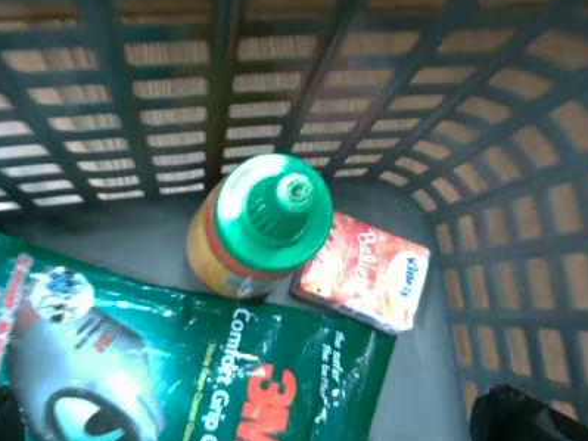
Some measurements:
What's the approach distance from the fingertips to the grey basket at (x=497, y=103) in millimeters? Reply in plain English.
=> 137 mm forward.
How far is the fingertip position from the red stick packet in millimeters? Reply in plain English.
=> I'd put it at 200 mm.
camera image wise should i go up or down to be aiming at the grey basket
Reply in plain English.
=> Up from the camera's view.
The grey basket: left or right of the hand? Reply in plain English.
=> Right, I think.
